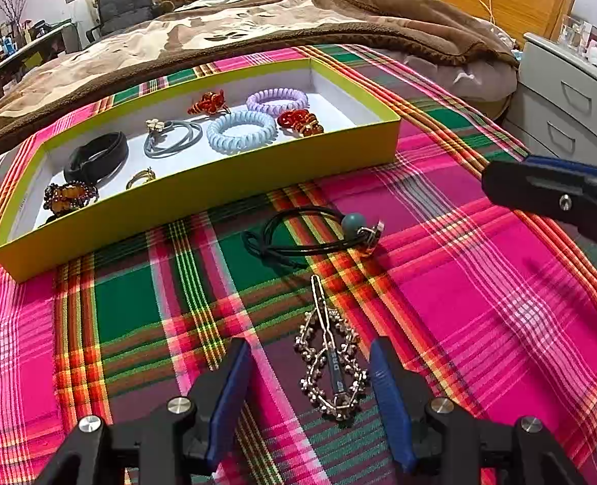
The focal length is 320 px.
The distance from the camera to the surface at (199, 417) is 7.1 centimetres.
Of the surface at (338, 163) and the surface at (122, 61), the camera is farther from the surface at (122, 61).
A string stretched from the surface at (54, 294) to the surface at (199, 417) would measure 13.9 centimetres.
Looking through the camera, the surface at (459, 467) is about 4.9 centimetres away.
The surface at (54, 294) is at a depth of 14.3 centimetres.
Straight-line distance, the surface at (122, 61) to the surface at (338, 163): 87.3 centimetres.
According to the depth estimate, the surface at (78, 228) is 14.5 centimetres from the camera.
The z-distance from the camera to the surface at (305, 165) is 18.1 centimetres.
